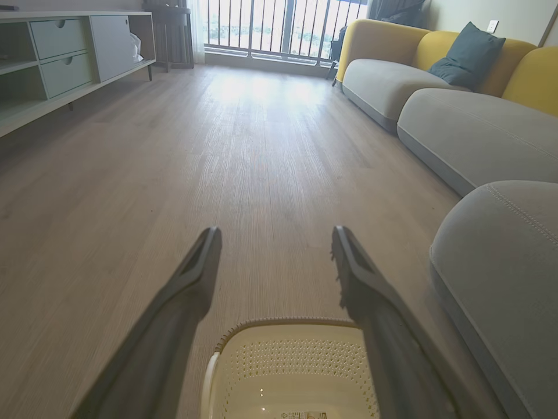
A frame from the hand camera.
**Camera-to-spot at pixel (257, 18) range?**
It's about 10.3 feet away.

**Camera-to-dark pillow at (464, 54) range?**
It's about 5.6 feet away.

**Camera-to-spot at pixel (201, 85) range?**
It's about 7.6 feet away.

**Camera-to-spot at pixel (182, 136) range?**
It's about 4.6 feet away.

**Camera-to-spot at pixel (532, 111) range?**
It's about 3.8 feet away.

